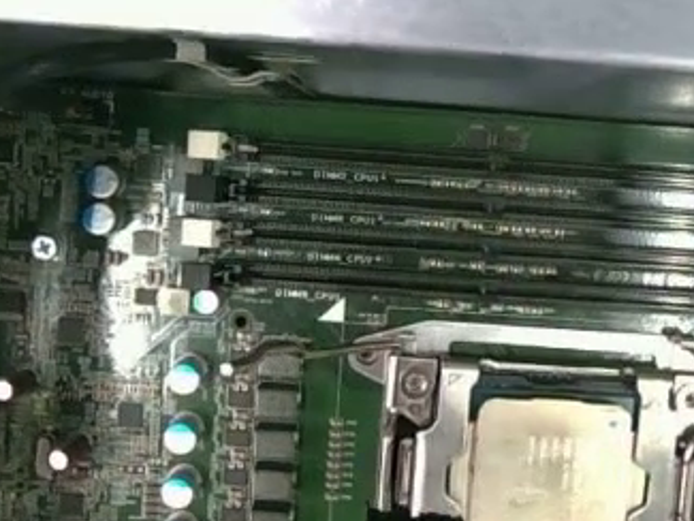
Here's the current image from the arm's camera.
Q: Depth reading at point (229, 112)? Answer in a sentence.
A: Point (229, 112) sits 21.3 cm from the camera.
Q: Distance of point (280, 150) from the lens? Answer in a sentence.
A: The distance between the lens and point (280, 150) is 21.1 cm.
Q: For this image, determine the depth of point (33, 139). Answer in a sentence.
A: From the lens, point (33, 139) is about 21.4 cm away.
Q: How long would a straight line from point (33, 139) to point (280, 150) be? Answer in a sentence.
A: Measured point to point, point (33, 139) and point (280, 150) are 6.3 cm apart.
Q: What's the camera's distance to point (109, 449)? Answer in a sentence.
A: The image puts point (109, 449) at a depth of 22.2 cm.
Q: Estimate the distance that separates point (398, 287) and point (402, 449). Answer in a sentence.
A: A string stretched from point (398, 287) to point (402, 449) would measure 4.1 cm.
